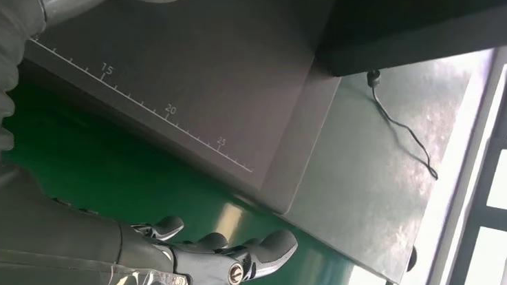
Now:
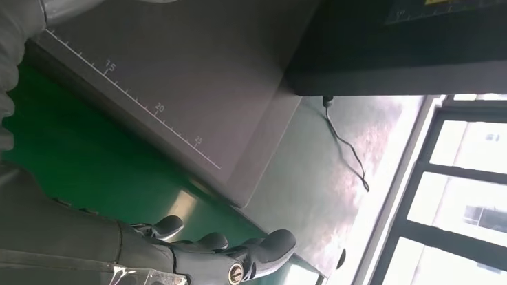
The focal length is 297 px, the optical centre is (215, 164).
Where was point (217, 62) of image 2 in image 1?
[233, 49]
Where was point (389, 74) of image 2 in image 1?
[454, 26]
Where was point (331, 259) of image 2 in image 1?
[399, 261]
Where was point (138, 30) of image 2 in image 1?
[135, 25]
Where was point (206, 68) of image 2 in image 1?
[220, 58]
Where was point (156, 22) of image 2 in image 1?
[154, 13]
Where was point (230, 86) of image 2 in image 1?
[251, 75]
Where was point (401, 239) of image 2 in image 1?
[482, 229]
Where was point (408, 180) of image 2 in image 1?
[483, 161]
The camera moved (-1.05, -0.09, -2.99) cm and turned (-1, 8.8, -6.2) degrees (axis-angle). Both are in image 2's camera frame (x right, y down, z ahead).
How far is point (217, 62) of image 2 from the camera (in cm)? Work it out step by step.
Same point in image 1: (233, 49)
Lens distortion: small
Without the rotation = (233, 49) rotated by (1, -8.8, 6.2) degrees = (200, 43)
Disparity in y = 43 - 62 = -19 px
Pixels from centre = 43 - 164 = -121 px
Depth = (focal length * move down - pixels from centre * move ahead) / disparity = (297 * (-0.09) - (-121) * (-2.99)) / (-19) = (-26.73 - 361.79) / (-19) = -388.52 / (-19) = 20.4 cm
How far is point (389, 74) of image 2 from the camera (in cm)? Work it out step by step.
Same point in image 1: (454, 26)
Lens distortion: small
Without the rotation = (454, 26) rotated by (1, -8.8, 6.2) degrees = (400, 56)
Disparity in y = 56 - 74 = -18 px
Pixels from centre = 56 - 164 = -108 px
Depth = (focal length * move down - pixels from centre * move ahead) / disparity = (297 * (-0.09) - (-108) * (-2.99)) / (-18) = (-26.73 - 322.92) / (-18) = -349.65 / (-18) = 19.4 cm
